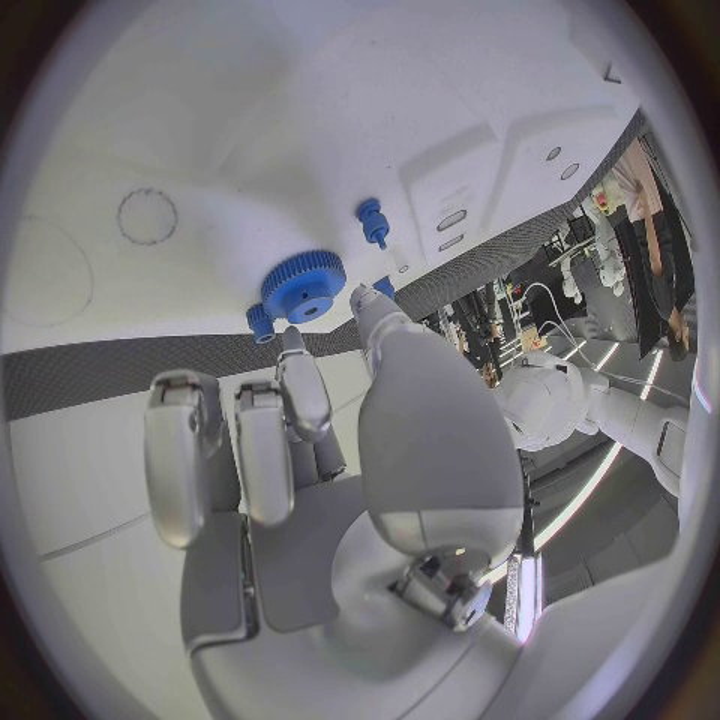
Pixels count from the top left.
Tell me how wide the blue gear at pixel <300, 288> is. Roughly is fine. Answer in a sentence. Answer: That'd be about 6 centimeters.
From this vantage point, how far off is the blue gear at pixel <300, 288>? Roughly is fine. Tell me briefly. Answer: Approximately 12 centimeters.
